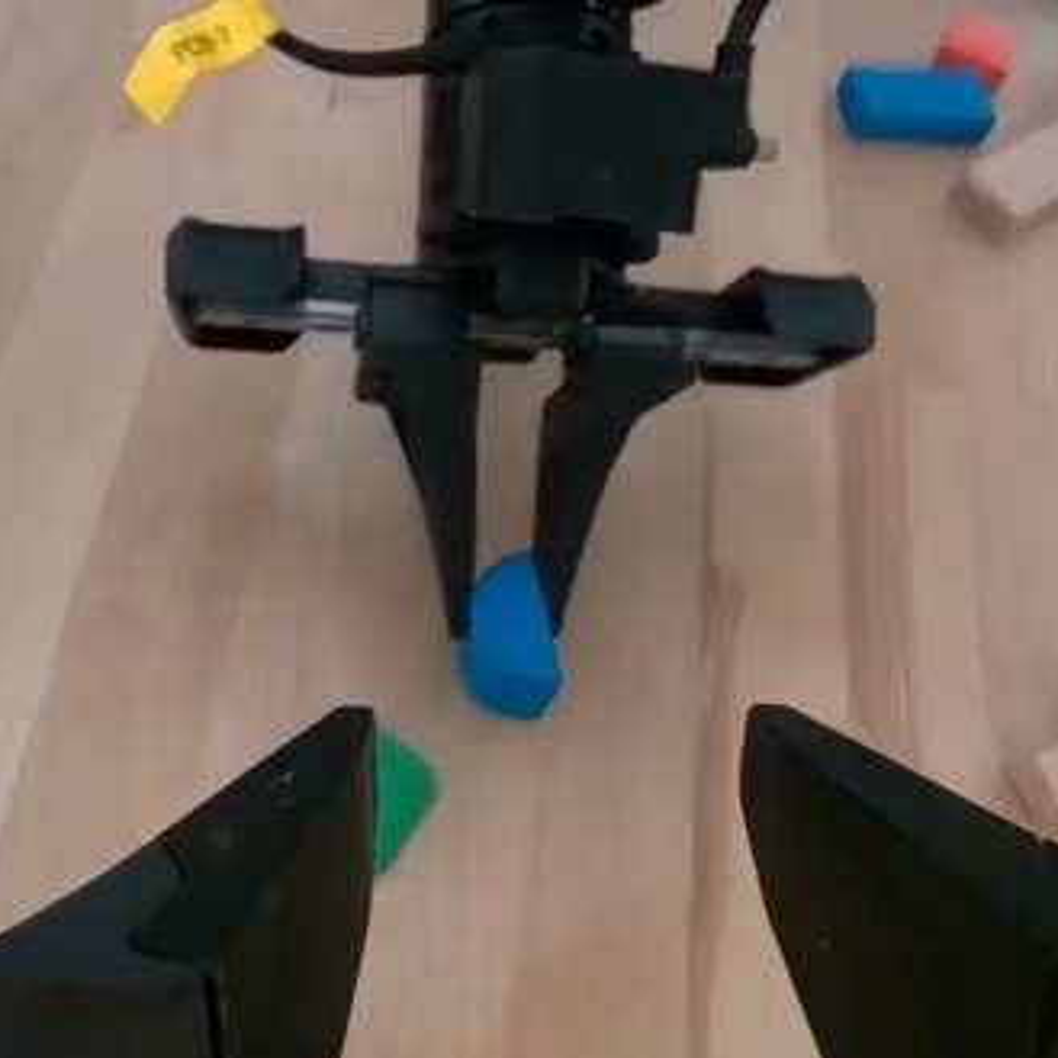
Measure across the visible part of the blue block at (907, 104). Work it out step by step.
Real size ≈ 6.5 cm
Edge pixels: (840, 104), (992, 104)
Apparent size = 992 − 840 = 152 px
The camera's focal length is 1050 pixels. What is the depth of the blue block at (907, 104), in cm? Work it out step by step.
Distance from the camera = focal length × real size / apparent size = 1050 × 6.5 / 152 = 44.9 cm
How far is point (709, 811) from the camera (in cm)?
29.7
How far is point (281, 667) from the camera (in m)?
0.300
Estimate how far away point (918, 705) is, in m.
0.320
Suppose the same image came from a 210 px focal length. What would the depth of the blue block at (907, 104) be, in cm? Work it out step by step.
Distance from the camera = focal length × real size / apparent size = 210 × 6.5 / 152 = 9.0 cm
